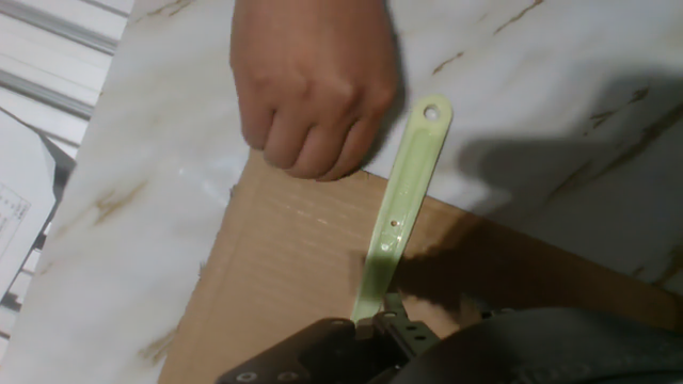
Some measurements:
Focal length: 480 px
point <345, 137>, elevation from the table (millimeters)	51
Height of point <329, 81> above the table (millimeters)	80
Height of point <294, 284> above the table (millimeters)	0
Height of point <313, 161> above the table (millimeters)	51
